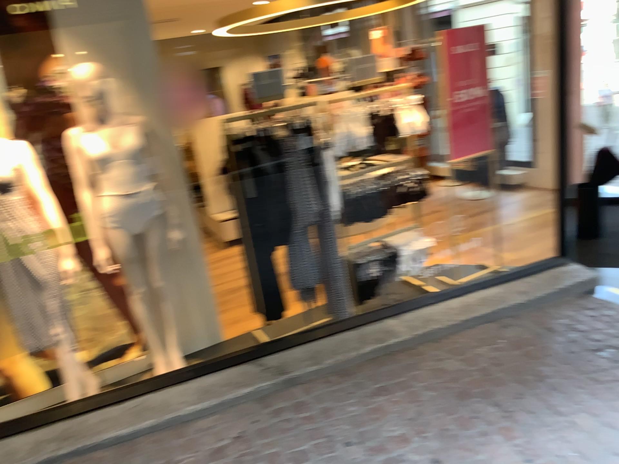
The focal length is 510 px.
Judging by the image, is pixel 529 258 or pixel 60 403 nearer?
pixel 60 403

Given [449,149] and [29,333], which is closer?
[29,333]

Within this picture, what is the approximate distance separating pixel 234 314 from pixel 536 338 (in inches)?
100

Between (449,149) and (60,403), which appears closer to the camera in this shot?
(60,403)

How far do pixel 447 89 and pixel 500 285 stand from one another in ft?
4.31

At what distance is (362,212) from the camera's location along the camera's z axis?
3189 millimetres

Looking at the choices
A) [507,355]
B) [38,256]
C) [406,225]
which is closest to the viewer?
[38,256]

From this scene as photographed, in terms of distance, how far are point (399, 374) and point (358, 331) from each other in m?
0.37

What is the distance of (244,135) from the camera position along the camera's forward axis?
111 inches

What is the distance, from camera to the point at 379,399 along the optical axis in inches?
94.6

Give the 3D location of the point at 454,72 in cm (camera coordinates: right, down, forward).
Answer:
(98, -104, 333)

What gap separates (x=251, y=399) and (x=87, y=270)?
1133mm

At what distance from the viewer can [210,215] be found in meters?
2.84

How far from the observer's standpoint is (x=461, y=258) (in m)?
4.59

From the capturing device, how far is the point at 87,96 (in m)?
2.59

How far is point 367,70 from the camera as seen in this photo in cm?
314

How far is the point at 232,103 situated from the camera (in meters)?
2.85

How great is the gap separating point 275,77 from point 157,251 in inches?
47.4

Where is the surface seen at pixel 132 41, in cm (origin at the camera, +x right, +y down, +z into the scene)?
(-95, -106, 283)

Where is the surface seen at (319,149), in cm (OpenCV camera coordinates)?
(9, -48, 298)

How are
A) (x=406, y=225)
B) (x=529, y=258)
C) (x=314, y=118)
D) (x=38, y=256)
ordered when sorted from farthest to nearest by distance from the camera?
(x=529, y=258) > (x=406, y=225) > (x=314, y=118) > (x=38, y=256)

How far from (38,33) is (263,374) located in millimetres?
2057

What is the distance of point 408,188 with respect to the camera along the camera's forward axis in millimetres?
3285
